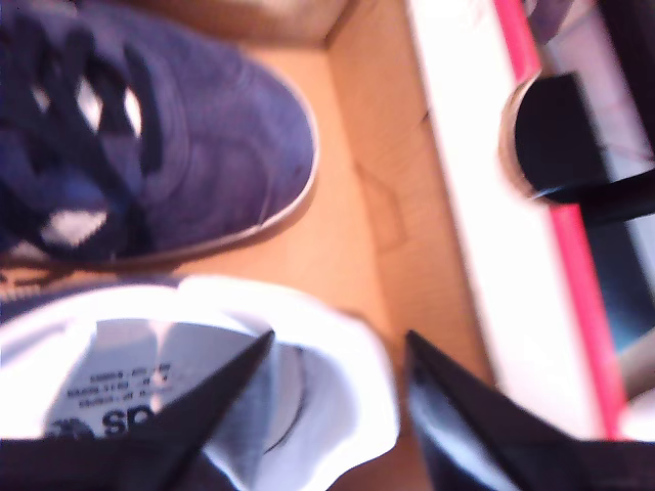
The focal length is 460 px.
additional distance point (597, 192) beyond point (267, 238) = 0.081 metres.
additional distance point (224, 313) beyond point (195, 418) = 0.050 metres.
additional distance point (258, 55) beyond point (521, 38) = 0.075 metres.
point (154, 19) z-depth = 0.165 metres.
direct distance point (521, 38)–point (258, 55) = 0.127 metres.
